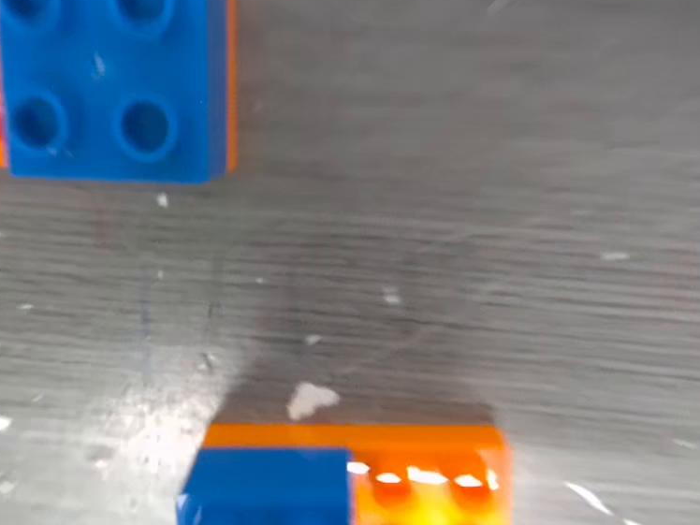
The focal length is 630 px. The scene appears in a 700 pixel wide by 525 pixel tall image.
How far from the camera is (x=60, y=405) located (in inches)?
5.29

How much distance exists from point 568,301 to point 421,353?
0.101 feet

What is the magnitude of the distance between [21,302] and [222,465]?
0.054 m

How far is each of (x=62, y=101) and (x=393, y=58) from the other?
0.191 ft

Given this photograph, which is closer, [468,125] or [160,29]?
[160,29]

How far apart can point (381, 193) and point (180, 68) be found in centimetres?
4.5

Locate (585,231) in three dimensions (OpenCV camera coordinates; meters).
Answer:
(0.046, -0.005, 0.124)

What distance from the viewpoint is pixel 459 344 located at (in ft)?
0.423

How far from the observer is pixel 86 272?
0.129 meters

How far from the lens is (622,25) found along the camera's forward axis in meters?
0.117

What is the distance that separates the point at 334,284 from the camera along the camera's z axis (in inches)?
5.02

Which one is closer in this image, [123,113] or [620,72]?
[123,113]

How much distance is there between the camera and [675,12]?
116 mm

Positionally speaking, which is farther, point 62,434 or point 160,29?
point 62,434

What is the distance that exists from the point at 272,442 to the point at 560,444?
0.061m

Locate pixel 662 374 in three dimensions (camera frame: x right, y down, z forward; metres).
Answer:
(0.064, 0.022, 0.129)

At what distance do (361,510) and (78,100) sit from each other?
0.084 meters

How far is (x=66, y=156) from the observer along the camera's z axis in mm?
95

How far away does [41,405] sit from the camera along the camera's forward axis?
0.134 m

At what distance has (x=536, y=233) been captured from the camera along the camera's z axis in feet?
0.408

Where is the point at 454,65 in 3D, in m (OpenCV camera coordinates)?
(0.019, -0.034, 0.119)
